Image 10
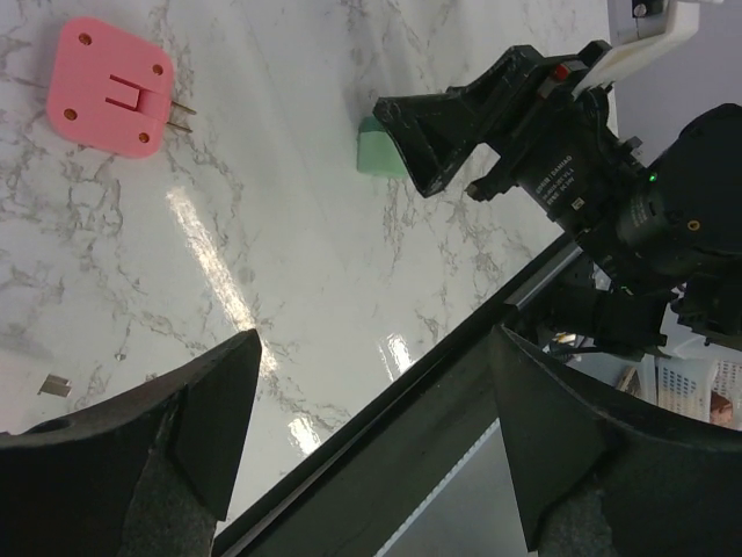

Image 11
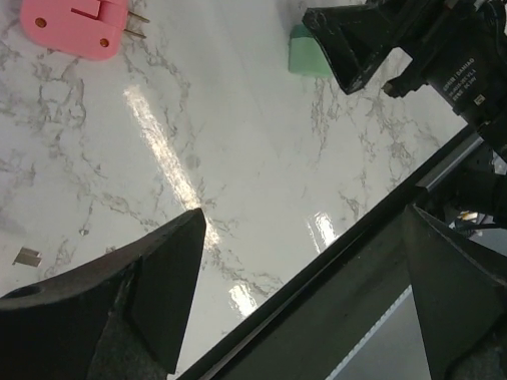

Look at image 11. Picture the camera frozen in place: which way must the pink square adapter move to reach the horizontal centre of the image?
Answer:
right
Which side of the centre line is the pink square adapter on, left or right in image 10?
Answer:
left
